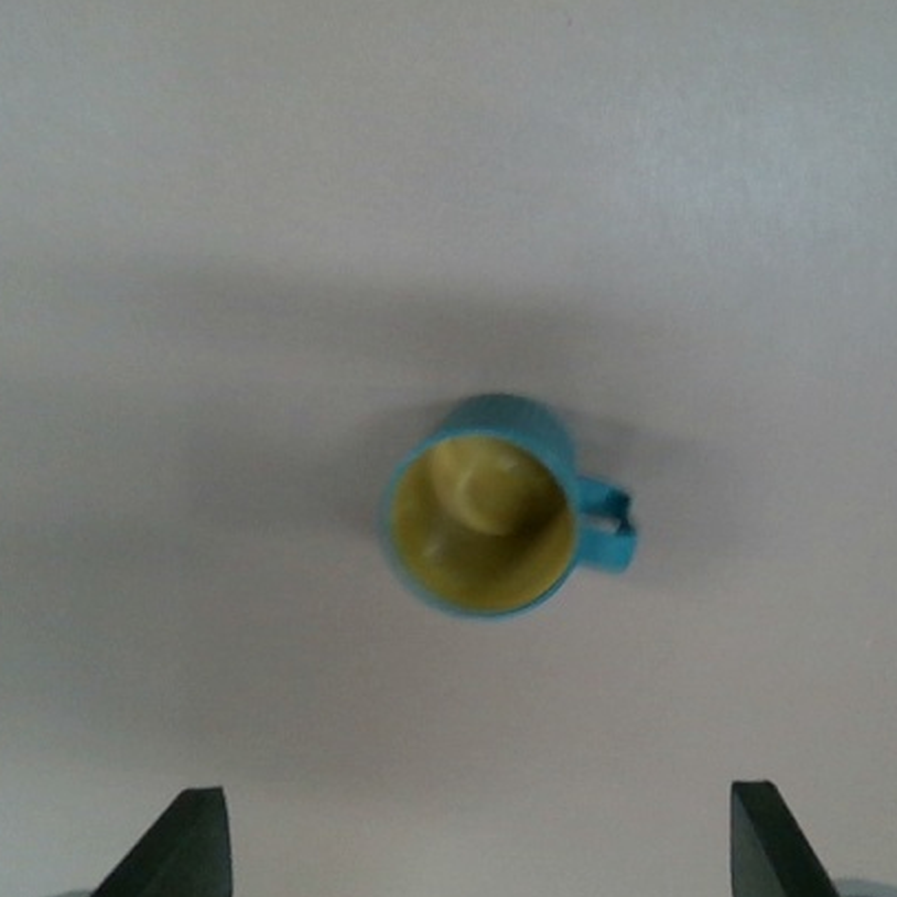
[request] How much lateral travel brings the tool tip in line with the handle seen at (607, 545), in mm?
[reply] right: 44 millimeters
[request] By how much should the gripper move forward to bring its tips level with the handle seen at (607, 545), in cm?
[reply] around 21.8 centimeters
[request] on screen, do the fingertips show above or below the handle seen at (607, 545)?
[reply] below
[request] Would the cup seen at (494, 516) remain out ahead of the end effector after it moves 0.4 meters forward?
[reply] nope
